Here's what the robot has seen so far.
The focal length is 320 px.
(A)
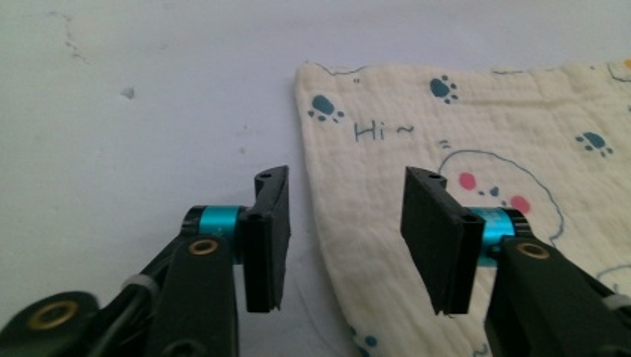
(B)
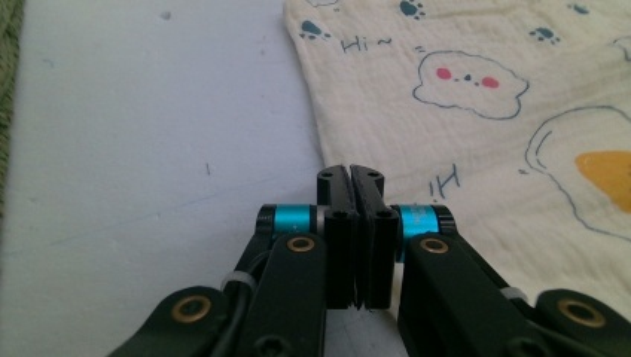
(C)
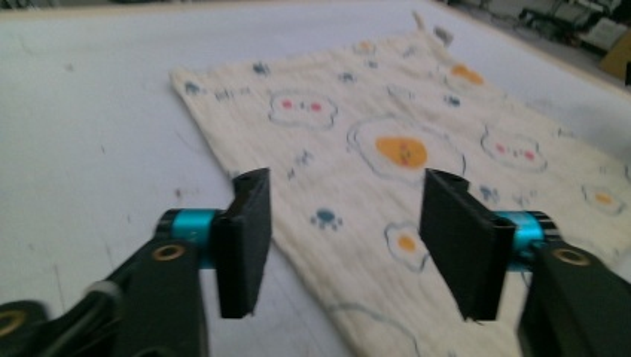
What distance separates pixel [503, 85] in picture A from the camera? 17.8 centimeters
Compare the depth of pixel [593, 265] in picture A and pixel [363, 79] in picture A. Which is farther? pixel [363, 79] in picture A
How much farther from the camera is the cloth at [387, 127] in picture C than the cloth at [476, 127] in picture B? 11.0 centimeters
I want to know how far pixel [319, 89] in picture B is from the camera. 15.3 centimeters
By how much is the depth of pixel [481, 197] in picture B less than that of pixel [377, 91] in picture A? 3.4 centimeters
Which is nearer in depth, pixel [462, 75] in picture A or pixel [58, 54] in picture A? pixel [58, 54] in picture A
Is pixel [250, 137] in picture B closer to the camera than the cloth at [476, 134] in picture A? yes
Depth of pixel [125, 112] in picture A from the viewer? 13.9 centimeters
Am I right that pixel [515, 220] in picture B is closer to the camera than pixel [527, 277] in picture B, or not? no
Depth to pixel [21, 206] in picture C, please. 15.6 centimeters
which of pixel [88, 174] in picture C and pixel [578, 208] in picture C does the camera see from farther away pixel [578, 208] in picture C
